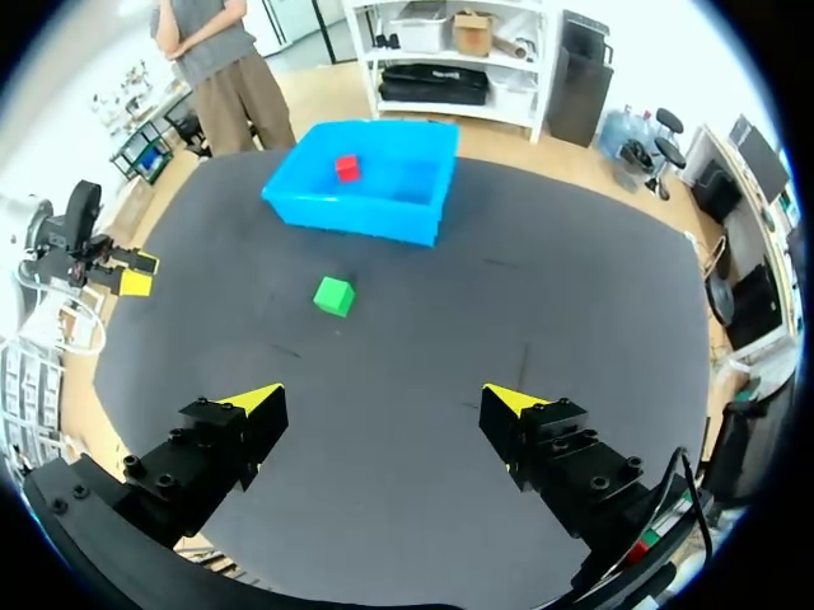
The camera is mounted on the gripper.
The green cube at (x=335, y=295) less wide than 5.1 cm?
yes
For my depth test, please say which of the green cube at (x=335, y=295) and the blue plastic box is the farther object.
the blue plastic box
